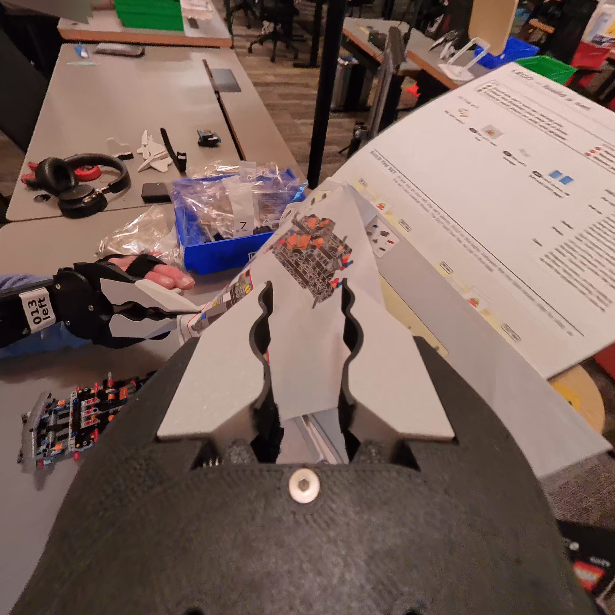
The segment joining pixel column 267, row 323 and the grey table at column 110, row 110 has a length of one hundred twenty-six centimetres.
Of the part-built lego model at column 71, row 419 and the instruction booklet at column 312, row 252, the one farther from the camera is the part-built lego model.
As for pixel column 570, row 290 and the grey table at column 110, row 110, the farther away is the grey table at column 110, row 110.
